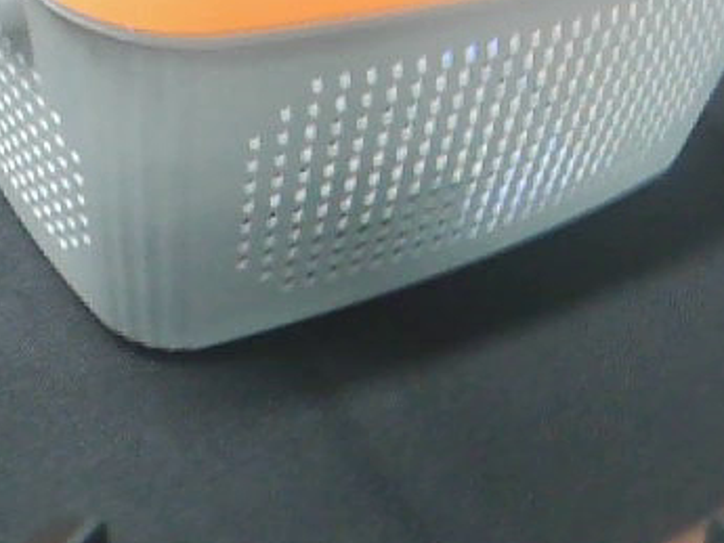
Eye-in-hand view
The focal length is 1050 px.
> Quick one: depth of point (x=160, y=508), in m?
Approx. 0.345 m.
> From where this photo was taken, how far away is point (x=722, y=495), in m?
Approx. 0.389 m.
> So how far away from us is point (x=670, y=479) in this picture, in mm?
Approx. 390 mm.
